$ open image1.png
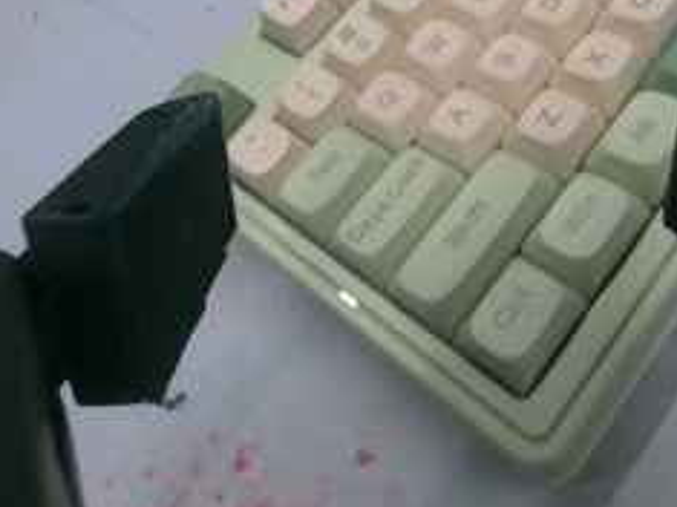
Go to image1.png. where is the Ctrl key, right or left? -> right
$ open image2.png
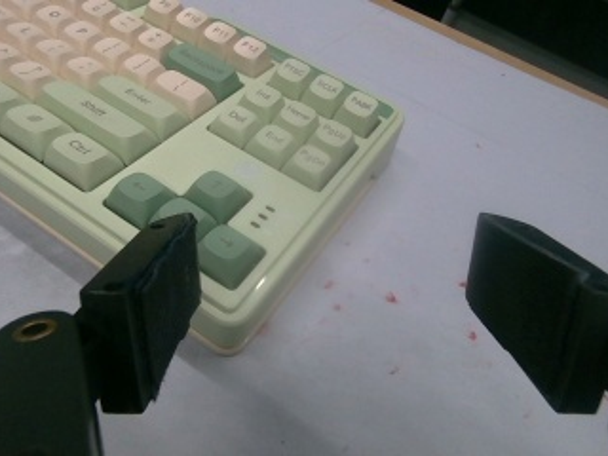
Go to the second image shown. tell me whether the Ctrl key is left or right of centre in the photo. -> left
